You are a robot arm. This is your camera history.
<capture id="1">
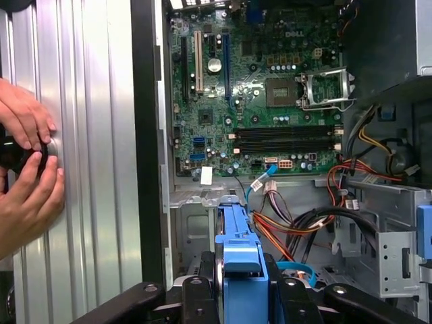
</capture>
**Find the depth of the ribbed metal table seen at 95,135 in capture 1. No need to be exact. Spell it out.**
Four hundred eighteen millimetres.

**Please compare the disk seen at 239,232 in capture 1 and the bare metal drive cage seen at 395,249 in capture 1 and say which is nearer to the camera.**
The disk.

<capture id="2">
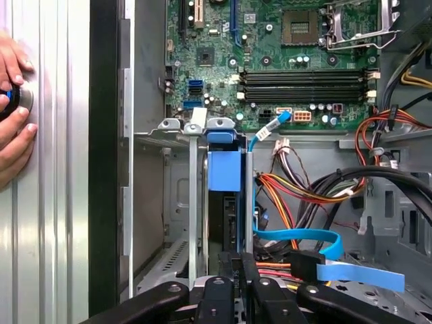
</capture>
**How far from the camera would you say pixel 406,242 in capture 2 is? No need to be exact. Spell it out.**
Three hundred six millimetres.

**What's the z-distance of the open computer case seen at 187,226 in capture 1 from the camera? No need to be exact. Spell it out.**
Four hundred nine millimetres.

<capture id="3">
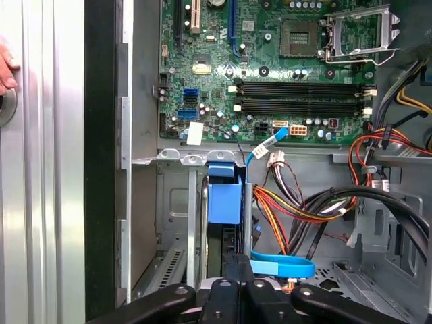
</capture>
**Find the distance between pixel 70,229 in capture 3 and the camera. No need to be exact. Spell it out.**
Three hundred forty-six millimetres.

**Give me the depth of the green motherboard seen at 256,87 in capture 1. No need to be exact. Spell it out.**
Three hundred eighty-six millimetres.

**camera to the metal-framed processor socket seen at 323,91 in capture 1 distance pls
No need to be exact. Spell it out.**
Three hundred eighty-one millimetres.

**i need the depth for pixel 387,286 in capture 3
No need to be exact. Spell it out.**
Two hundred sixty-nine millimetres.

